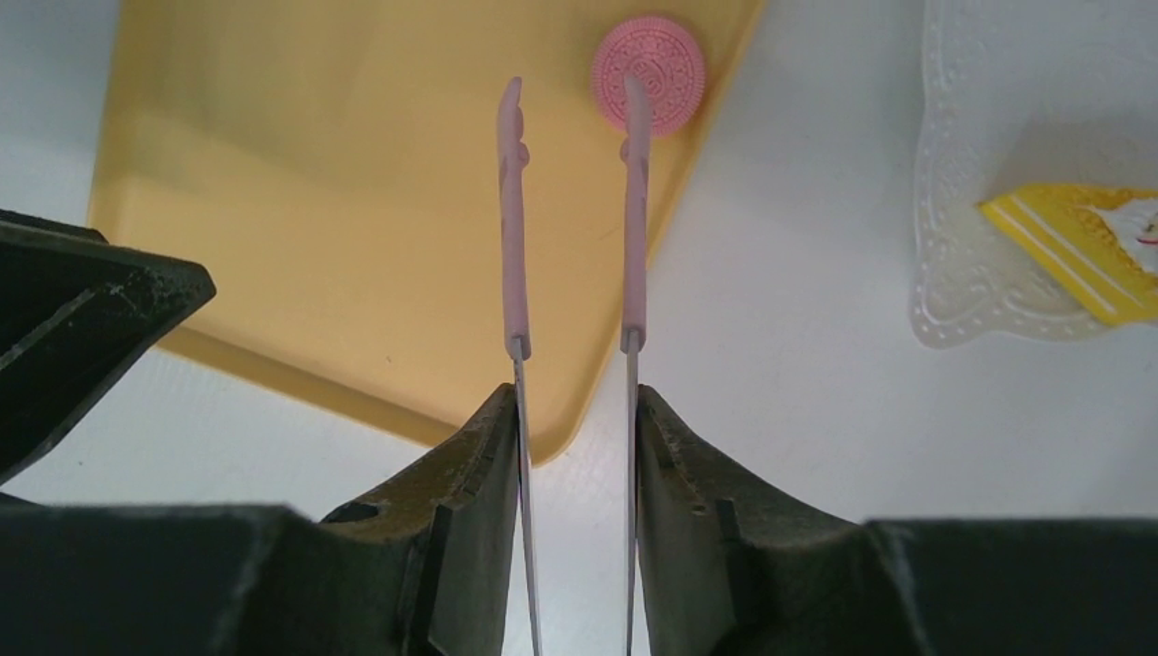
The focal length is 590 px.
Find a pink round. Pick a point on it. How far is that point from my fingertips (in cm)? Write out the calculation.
Where the fingertips would meet: at (577, 395), depth ≈ 14.9 cm
Pink round: at (649, 48), depth ≈ 22.5 cm
Forward = object depth - fingertip depth = 22.5 - 14.9 = 7.6 cm
Right of the fingertips ≈ 2.7 cm
Down from the fingertips ≈ -12.4 cm
Straight-line distance = √(forward² + right² + down²) = √(7.6² + 2.7² + (-12.4)²) = 14.8 cm
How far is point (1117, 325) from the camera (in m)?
0.237
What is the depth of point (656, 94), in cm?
22.8
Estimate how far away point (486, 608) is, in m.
0.084
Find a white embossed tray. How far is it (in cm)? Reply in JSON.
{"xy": [1039, 67], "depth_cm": 22.8}
